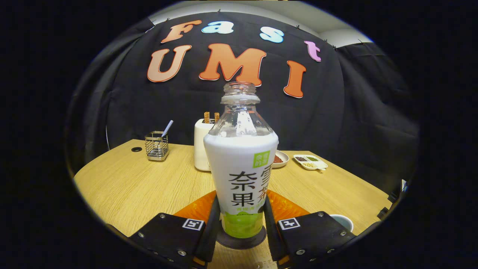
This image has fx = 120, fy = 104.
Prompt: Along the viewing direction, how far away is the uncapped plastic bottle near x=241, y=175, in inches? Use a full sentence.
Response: The uncapped plastic bottle near x=241, y=175 lies at roughly 3.2 inches from the camera.

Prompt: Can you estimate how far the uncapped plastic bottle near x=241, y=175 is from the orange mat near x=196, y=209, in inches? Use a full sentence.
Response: Taking depth into account, the orange mat near x=196, y=209 and the uncapped plastic bottle near x=241, y=175 are 2.5 inches apart.

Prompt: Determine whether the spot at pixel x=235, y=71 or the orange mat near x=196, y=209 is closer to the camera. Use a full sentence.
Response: Between the orange mat near x=196, y=209 and the spot at pixel x=235, y=71, the nearer to the camera turns out to be the orange mat near x=196, y=209.

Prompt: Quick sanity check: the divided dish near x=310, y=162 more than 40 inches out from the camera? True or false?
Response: false

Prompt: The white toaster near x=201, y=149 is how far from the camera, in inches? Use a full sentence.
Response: From the viewpoint of this photo, the white toaster near x=201, y=149 is 12.7 inches away.

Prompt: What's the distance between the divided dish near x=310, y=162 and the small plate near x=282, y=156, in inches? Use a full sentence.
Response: The Euclidean distance from the divided dish near x=310, y=162 to the small plate near x=282, y=156 measures 5.1 inches.

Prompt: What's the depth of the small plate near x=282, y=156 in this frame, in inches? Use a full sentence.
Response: The distance between the lens and the small plate near x=282, y=156 is 19.6 inches.

